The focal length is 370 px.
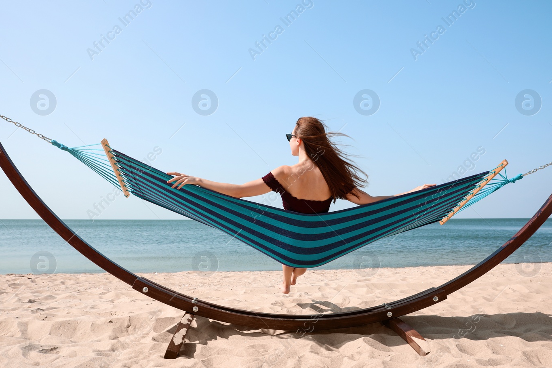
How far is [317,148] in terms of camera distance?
2660 mm

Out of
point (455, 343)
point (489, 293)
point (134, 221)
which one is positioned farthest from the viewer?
point (134, 221)

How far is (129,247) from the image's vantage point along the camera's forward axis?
42.6ft

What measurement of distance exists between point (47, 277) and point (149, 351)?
3.57 m

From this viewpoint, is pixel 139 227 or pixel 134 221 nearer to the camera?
pixel 139 227

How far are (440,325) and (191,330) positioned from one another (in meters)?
1.73

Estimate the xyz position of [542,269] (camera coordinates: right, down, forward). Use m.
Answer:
(4.64, 1.49, 6.29)

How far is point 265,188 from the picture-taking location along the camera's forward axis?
248 cm

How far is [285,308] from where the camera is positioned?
3183 millimetres

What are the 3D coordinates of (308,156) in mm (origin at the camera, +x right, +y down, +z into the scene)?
(241, -202, 2674)

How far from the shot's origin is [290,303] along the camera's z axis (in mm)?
3276

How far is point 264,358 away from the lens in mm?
2029

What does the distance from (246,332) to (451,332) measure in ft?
4.49

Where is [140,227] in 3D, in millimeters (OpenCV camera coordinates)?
(-8342, 2682, 23057)

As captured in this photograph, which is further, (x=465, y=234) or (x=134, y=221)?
(x=134, y=221)

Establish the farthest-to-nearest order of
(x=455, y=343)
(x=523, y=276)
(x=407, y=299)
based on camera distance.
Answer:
(x=523, y=276), (x=407, y=299), (x=455, y=343)

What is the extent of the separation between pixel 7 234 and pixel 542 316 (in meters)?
20.6

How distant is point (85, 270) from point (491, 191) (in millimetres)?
6994

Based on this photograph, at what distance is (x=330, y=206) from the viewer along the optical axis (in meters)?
2.77

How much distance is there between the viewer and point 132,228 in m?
21.4

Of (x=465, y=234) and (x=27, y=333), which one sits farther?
(x=465, y=234)

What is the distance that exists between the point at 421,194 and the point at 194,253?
9543mm

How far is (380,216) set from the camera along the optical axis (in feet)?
8.19
